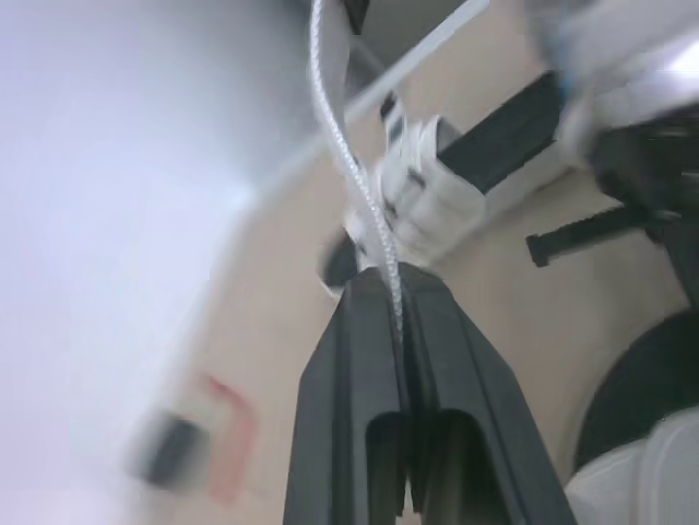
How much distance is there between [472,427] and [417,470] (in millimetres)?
14

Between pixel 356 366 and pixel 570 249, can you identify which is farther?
pixel 570 249

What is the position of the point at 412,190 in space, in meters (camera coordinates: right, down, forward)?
(0.039, -0.048, 0.297)

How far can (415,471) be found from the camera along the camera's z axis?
6.7cm

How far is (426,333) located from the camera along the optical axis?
6.7 centimetres

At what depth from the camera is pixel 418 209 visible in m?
0.296

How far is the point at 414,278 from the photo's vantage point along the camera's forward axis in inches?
3.16

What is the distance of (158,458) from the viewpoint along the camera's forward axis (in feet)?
1.450

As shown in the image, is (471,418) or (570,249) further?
(570,249)

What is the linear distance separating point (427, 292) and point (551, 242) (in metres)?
0.117

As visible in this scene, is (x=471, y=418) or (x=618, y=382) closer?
(x=471, y=418)

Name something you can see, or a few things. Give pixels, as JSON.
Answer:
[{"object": "counter", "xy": [273, 328]}, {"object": "strap", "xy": [346, 163]}]

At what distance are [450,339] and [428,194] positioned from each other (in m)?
0.233

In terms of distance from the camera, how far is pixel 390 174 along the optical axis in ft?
1.055

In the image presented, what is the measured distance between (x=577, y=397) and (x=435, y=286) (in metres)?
0.164

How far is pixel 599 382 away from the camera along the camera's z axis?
198 mm

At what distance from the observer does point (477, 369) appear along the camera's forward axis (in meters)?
0.064

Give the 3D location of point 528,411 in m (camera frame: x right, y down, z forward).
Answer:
(0.024, 0.021, 0.061)
